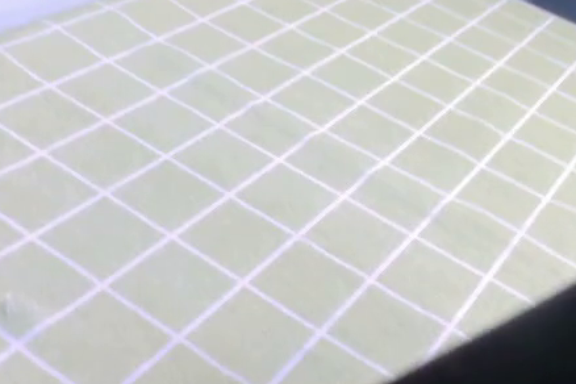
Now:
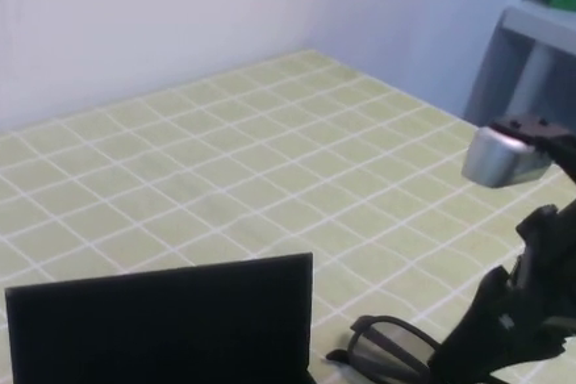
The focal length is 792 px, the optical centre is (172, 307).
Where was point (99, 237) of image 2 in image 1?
[181, 223]
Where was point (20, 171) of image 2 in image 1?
[21, 113]
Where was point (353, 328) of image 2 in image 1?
out of view
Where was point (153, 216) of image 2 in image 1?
[246, 180]
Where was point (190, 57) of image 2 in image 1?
out of view
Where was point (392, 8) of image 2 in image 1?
out of view
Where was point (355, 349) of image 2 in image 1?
out of view
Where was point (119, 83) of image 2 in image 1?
out of view
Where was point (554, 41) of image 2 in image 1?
out of view
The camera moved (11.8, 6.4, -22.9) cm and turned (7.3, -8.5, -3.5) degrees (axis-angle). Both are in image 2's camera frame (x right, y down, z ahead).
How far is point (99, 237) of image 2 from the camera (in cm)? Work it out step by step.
Same point in image 1: (181, 223)
Lens distortion: small
With the camera's turn undone = (181, 223) rotated by (-7.3, 8.5, 3.5) degrees = (301, 328)
Parallax in x = 301 - 99 = 202 px
Pixels from centre = 301 - 172 = 129 px
Depth = (focal length * move right - pixels from centre * move ahead) / parallax = (792 * 11.8 - 129 * (-22.9)) / 202 = (9345.6 - (-2954.1)) / 202 = 12299.7 / 202 = 60.9 cm
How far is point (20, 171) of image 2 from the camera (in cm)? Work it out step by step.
Same point in image 1: (21, 113)
Lens distortion: small
With the camera's turn undone = (21, 113) rotated by (-7.3, 8.5, 3.5) degrees = (151, 215)
Parallax in x = 151 - 20 = 131 px
Pixels from centre = 151 - 172 = -21 px
Depth = (focal length * move right - pixels from centre * move ahead) / parallax = (792 * 11.8 - (-21) * (-22.9)) / 131 = (9345.6 - 480.9) / 131 = 8864.7 / 131 = 67.7 cm
